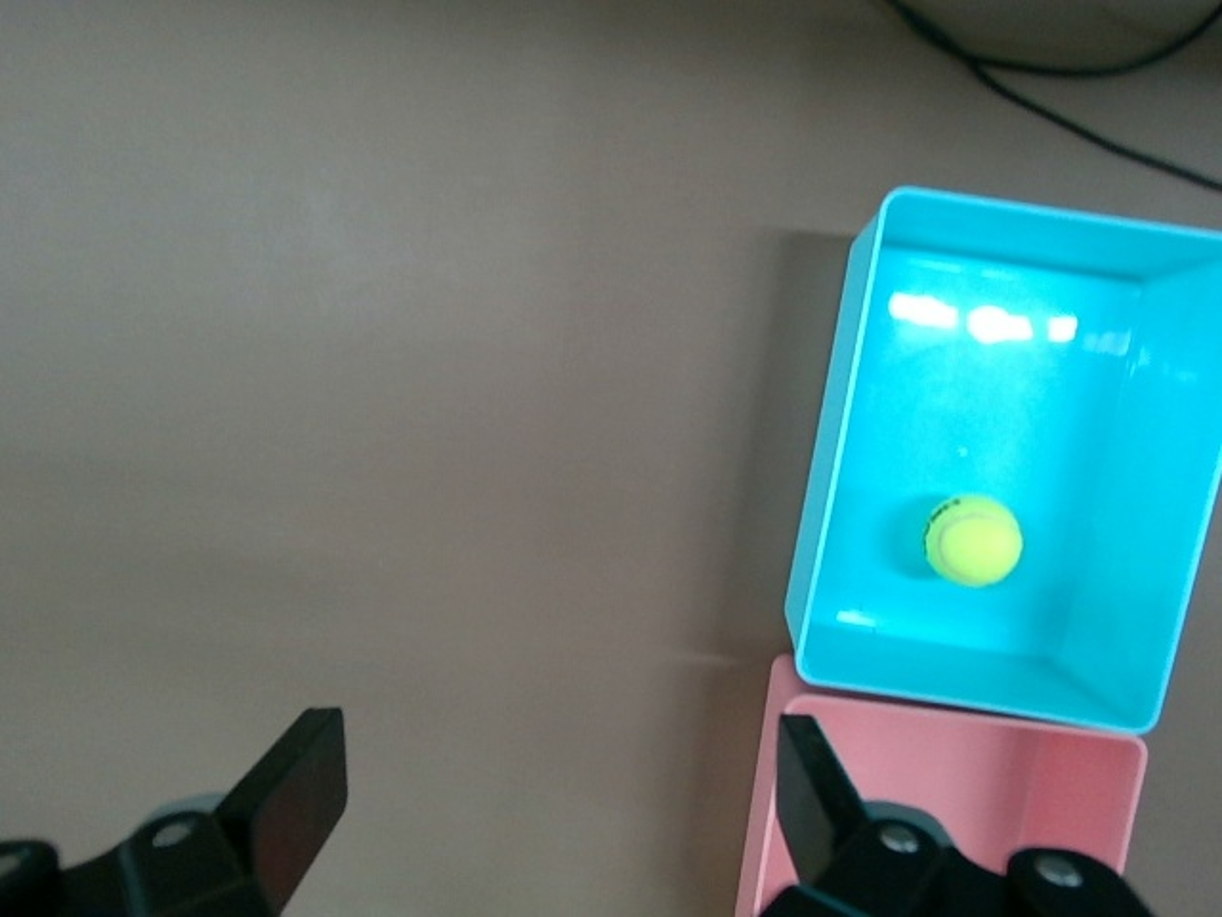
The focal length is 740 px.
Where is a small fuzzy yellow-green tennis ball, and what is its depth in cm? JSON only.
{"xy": [974, 535], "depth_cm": 50.5}
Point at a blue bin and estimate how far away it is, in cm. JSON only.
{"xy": [1028, 352], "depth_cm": 55.0}
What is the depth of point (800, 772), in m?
0.13
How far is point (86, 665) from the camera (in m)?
0.61
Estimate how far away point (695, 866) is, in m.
0.61
